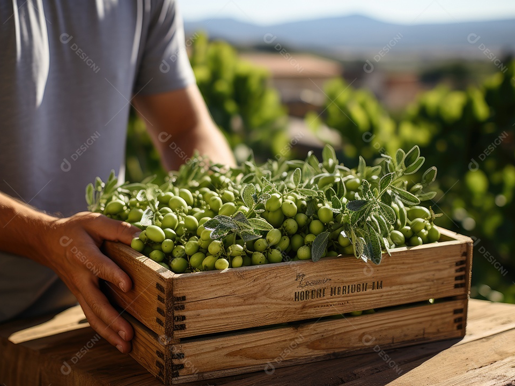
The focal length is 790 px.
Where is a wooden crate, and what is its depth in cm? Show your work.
Location: (291, 310)
Edges: (132, 325), (468, 290)
Span in pixels = √((468 - 132)² + (325 - 290)²) = 338 px
True span ≈ 45.0 cm
Distance from the camera = focal length · true span / span in pixels = 790 · 45.0 / 338 = 105.2 cm
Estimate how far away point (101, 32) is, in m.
1.359
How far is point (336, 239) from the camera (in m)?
1.065
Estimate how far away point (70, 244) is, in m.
1.074
